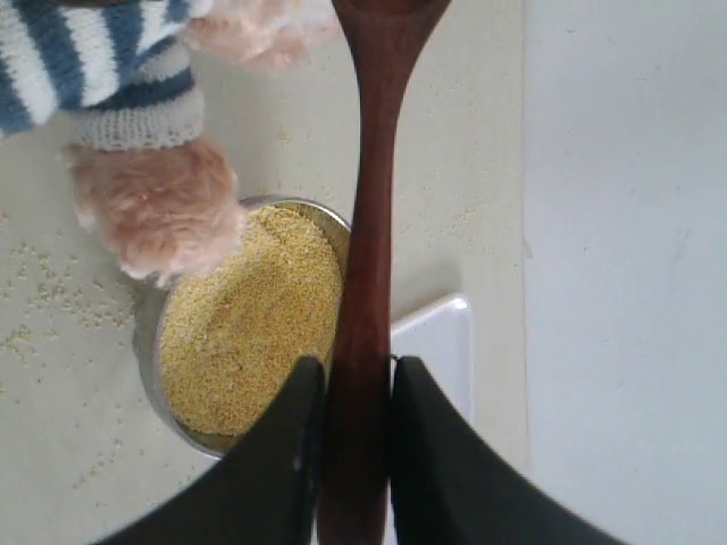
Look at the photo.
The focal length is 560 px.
does the point at (654,17) sit further than 100cm away from the lens
Return a boolean.
=> False
What distance is the point at (92,390) from the camera at in centimeters?
=> ~29.4cm.
Estimate how far from the lens the point at (465,193) is. Use centimeters.
=> ~52.0cm.
Work out which of the point at (203,198) and the point at (482,260) is closer to the camera.
=> The point at (203,198).
What is the distance between the point at (482,260) and the point at (92,390), measured point to point in centimeters?
=> ~37.7cm.
In this picture, how far from the camera is the point at (512,51) in centimeters?
=> ~54.2cm.
